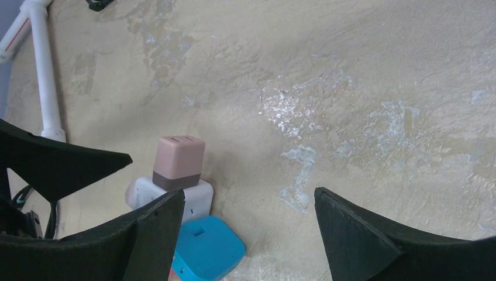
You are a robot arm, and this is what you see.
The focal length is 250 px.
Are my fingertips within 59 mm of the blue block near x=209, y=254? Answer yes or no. No
